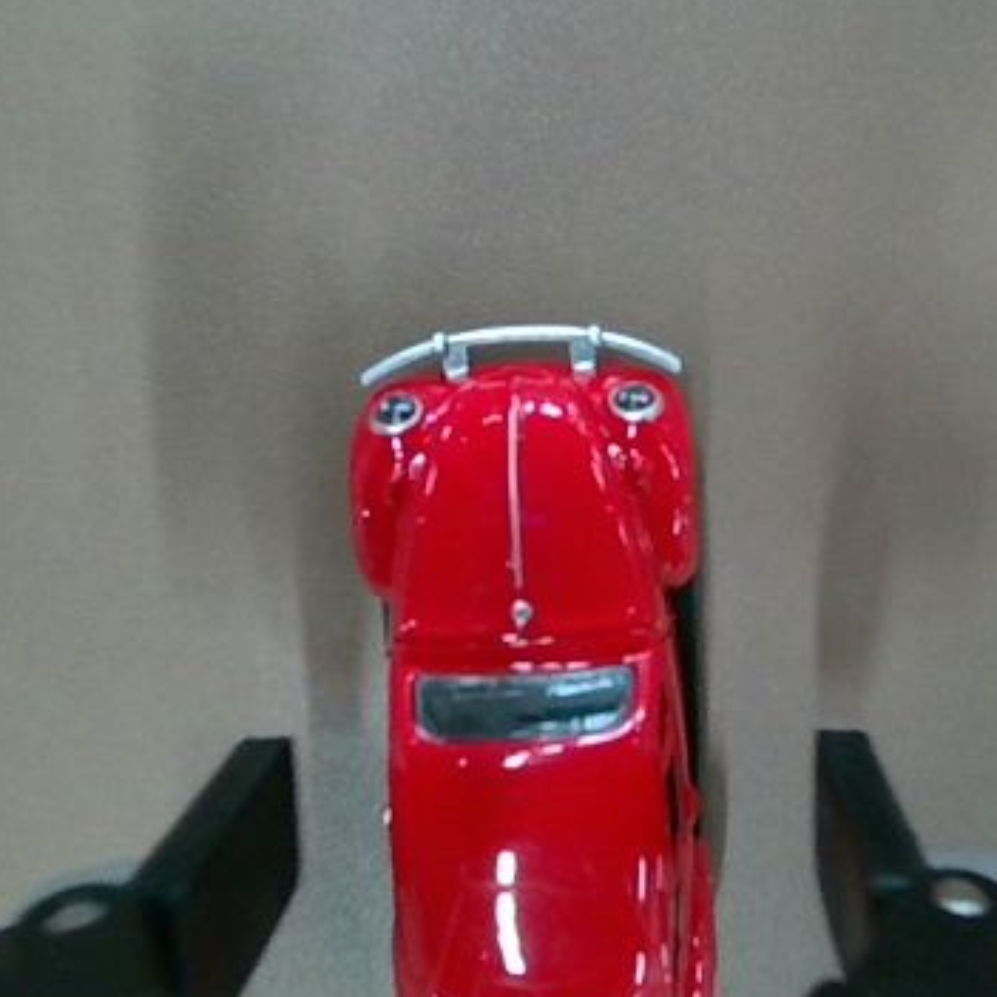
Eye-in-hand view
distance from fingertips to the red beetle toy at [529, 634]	4 cm.
